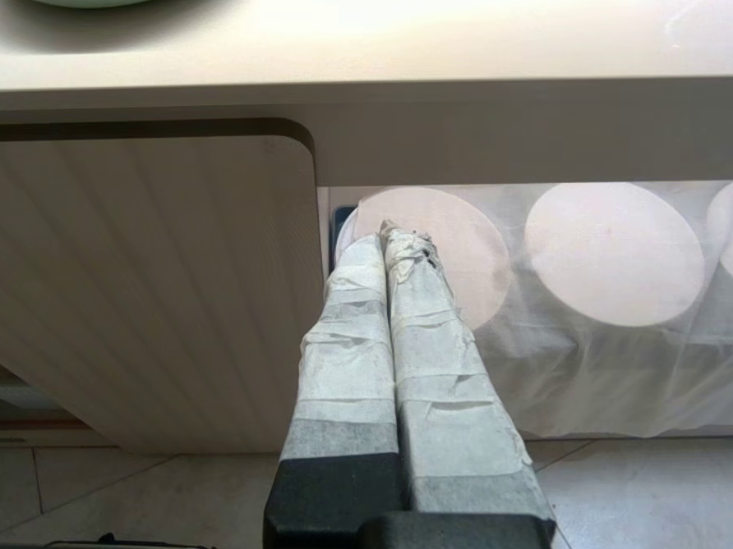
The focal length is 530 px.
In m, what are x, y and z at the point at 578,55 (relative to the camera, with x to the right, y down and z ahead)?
(0.120, -0.125, 0.300)

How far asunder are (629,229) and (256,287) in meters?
0.557

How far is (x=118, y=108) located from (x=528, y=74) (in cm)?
23.5

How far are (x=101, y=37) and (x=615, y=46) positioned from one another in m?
0.304

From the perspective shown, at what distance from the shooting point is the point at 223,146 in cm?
31.2

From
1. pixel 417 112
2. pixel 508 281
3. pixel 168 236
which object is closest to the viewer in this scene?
pixel 417 112

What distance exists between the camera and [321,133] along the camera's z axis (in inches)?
12.45

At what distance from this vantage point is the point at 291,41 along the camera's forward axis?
30.2 cm

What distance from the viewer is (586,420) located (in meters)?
0.874

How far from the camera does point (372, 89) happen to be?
289mm

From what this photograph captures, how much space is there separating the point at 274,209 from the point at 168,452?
79.4 centimetres

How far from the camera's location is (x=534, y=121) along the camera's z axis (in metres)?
0.319

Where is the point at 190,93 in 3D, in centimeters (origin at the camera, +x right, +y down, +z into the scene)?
(-9.9, -10.0, 28.3)

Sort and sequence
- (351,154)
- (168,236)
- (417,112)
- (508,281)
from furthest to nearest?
(508,281) > (168,236) > (351,154) > (417,112)

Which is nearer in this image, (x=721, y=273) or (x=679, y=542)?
(x=721, y=273)

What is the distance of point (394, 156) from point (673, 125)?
175 millimetres

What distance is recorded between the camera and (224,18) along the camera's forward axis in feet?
1.027

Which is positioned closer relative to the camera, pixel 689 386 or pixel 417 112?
pixel 417 112

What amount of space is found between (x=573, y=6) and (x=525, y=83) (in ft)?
0.273

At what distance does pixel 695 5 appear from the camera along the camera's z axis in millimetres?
328

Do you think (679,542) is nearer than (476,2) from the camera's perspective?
No

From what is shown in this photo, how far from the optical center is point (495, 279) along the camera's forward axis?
0.711 m

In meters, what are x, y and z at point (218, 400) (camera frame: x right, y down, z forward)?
(-0.215, 0.183, 0.734)
